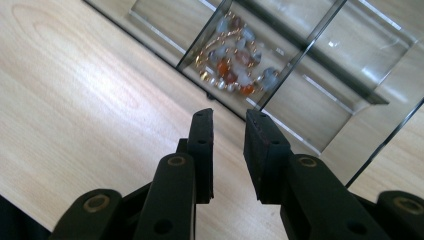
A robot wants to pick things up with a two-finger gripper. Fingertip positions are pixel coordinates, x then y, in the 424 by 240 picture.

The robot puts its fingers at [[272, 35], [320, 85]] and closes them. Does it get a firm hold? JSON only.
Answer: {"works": true}

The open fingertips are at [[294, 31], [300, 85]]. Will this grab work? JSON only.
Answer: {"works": false, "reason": "blocked"}

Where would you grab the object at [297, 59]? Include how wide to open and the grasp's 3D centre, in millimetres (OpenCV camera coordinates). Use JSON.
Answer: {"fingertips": [[273, 37], [321, 80]], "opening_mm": 46, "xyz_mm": [62, -44, 155]}

